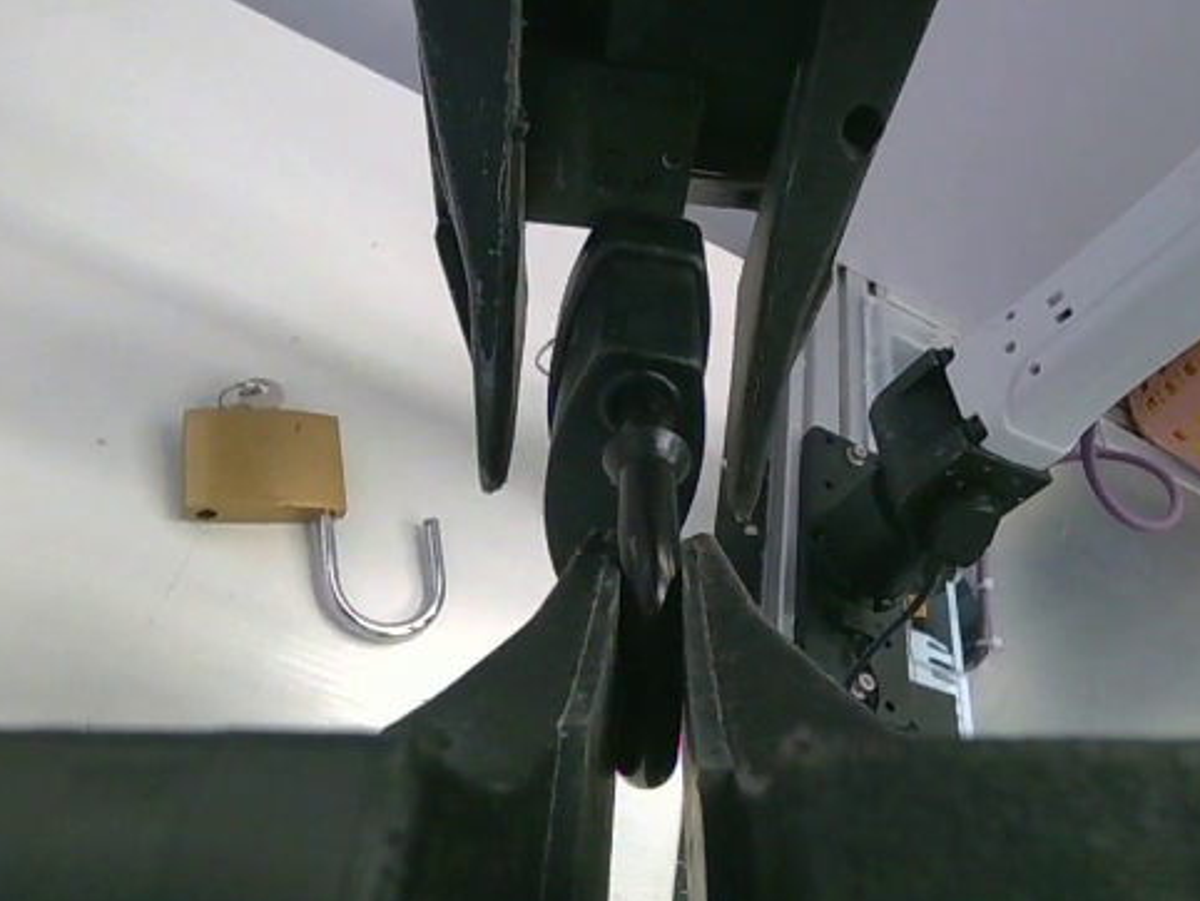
Tell me the distance from the viewpoint to the lock at (x=260, y=459). Reply in plain English.
Relative to the camera, the lock at (x=260, y=459) sits at a depth of 0.423 m.
How wide should I open the fingers to get around the lock at (x=260, y=459)? Reply in plain English.
The span of the lock at (x=260, y=459) from edge to edge is 0.065 m.
